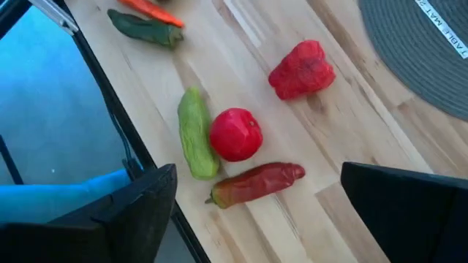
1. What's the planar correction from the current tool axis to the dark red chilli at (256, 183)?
1.2 cm right and 11.0 cm down.
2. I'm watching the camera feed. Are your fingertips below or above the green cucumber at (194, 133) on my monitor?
Below.
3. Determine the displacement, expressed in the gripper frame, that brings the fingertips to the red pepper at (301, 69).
5.9 cm right, 2.8 cm up and 17.4 cm forward.
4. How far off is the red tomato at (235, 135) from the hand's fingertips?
~16.8 cm.
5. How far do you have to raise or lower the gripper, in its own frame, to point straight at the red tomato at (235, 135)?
4.5 cm down.
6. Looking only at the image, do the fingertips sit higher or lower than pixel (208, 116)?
Lower.
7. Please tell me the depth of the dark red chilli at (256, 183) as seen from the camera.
~29.9 cm.
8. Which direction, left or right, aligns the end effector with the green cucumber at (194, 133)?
Left.
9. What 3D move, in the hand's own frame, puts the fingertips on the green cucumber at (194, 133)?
6.9 cm left, 5.6 cm down and 19.7 cm forward.
